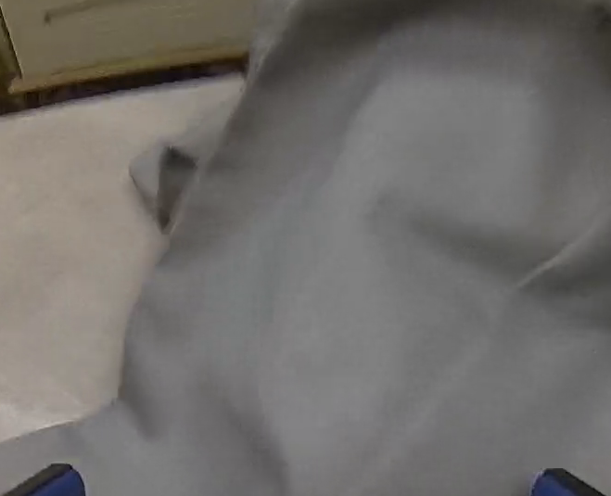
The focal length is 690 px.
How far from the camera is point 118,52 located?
4.529ft

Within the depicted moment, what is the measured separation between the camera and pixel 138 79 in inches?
55.80

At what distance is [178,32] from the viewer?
1345mm

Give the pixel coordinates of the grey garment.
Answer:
[490, 243]

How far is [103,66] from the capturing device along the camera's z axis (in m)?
1.400

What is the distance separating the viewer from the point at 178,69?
55.10 inches
